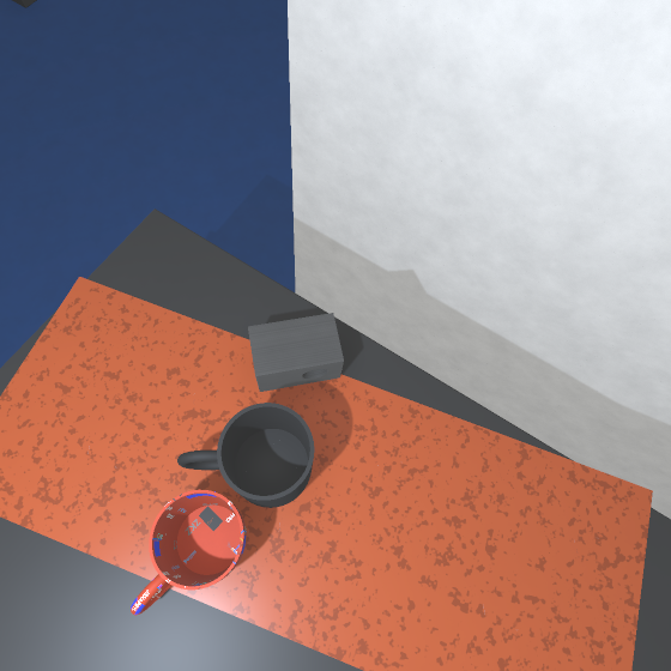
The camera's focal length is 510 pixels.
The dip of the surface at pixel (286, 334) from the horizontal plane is 0°.
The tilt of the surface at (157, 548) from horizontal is 87°.
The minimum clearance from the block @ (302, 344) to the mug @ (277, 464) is 4 cm.
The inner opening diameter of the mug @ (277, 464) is 8 cm.
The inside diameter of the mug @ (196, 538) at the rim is 7 cm.
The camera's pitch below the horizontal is 67°.
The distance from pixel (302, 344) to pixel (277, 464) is 13 cm.
